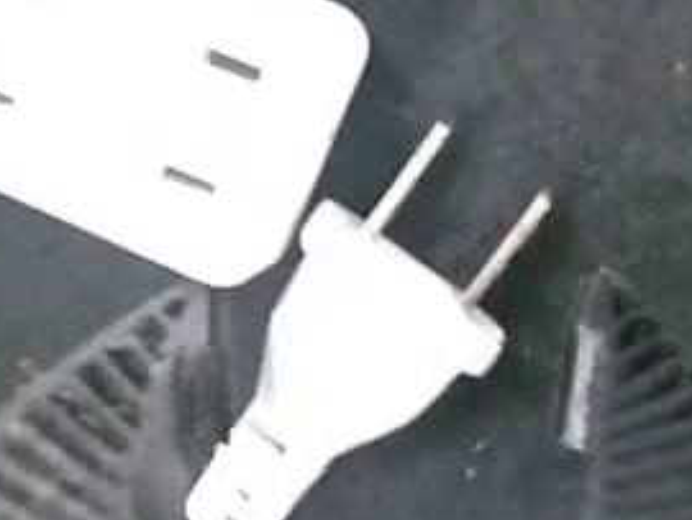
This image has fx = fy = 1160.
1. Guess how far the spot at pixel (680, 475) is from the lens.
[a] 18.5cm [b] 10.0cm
[b] 10.0cm
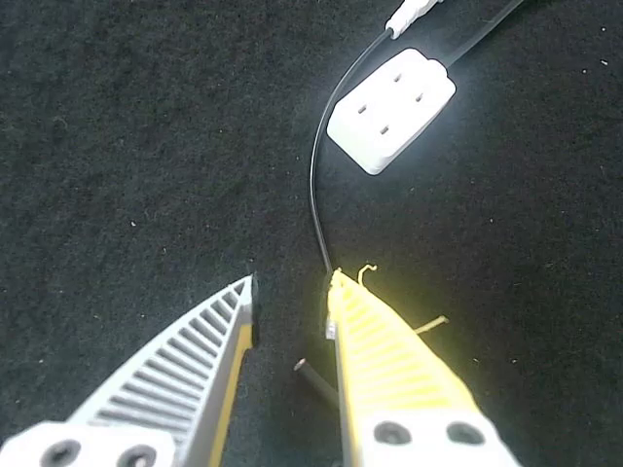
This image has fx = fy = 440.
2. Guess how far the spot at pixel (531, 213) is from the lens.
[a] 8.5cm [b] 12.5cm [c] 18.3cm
[c] 18.3cm
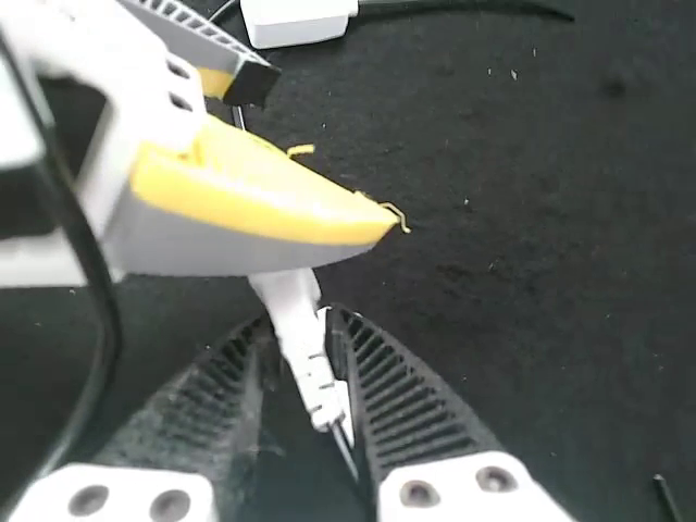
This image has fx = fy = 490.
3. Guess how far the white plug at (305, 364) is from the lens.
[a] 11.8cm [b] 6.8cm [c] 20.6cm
[a] 11.8cm
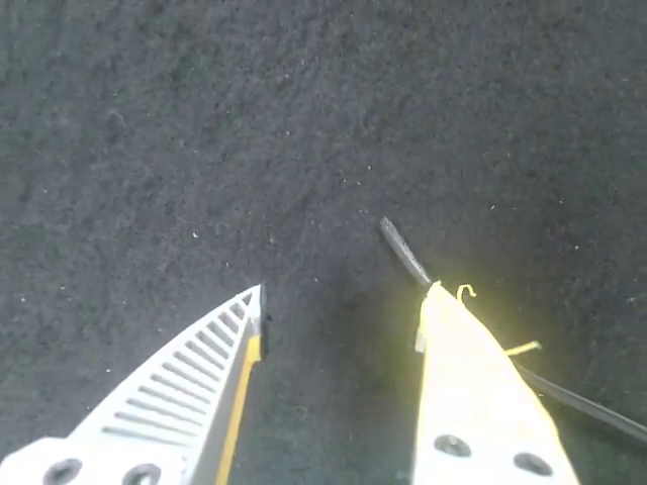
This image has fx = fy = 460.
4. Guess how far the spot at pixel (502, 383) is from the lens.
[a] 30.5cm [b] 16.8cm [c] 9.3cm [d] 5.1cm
[c] 9.3cm
